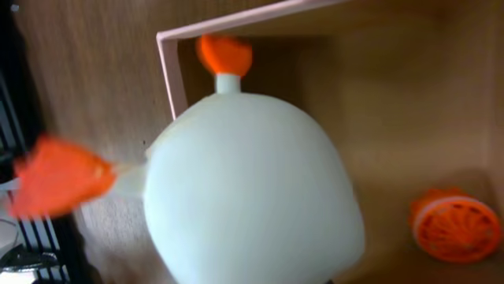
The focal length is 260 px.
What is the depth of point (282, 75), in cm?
20.7
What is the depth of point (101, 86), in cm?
25.3
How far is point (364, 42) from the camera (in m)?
0.187
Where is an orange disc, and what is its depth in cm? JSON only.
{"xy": [456, 229], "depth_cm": 18.0}
